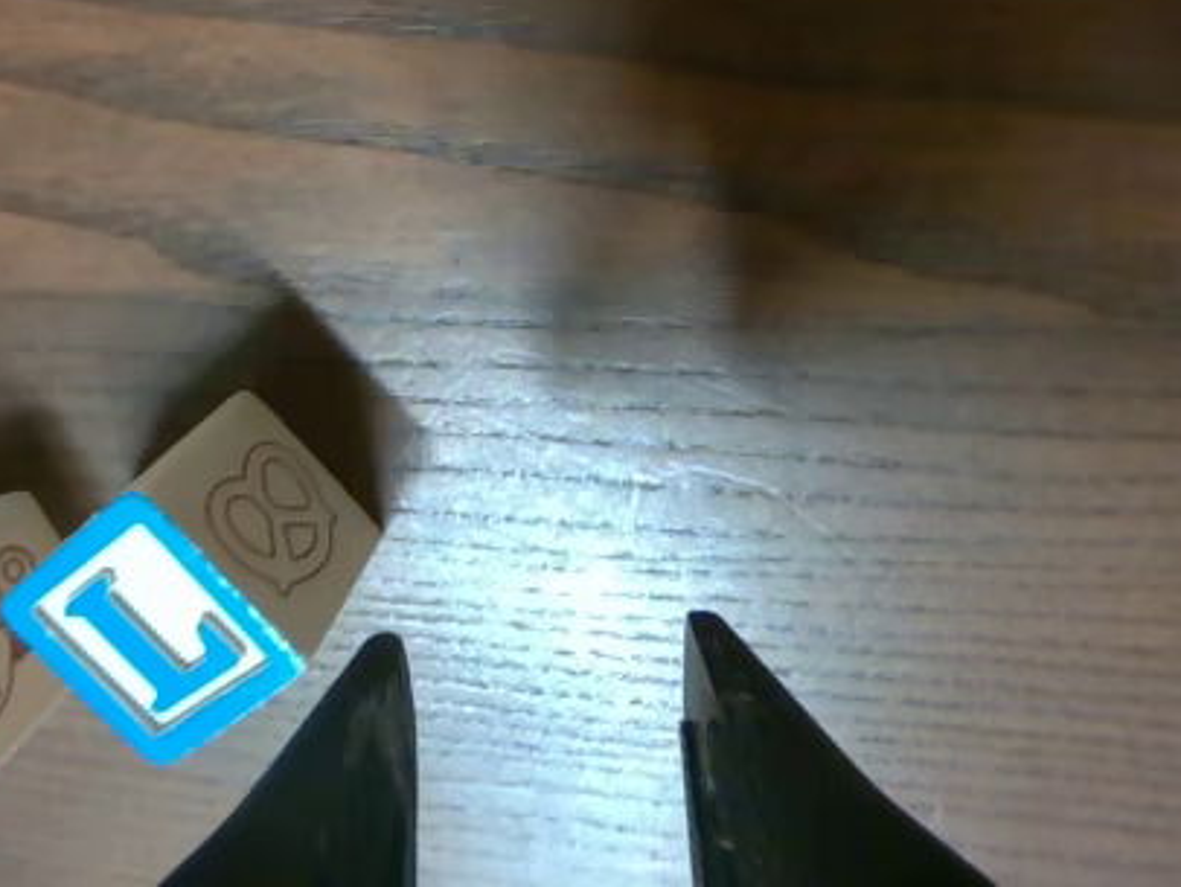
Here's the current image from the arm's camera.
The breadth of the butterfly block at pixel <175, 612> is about 29 mm.
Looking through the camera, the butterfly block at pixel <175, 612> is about 112 mm away.
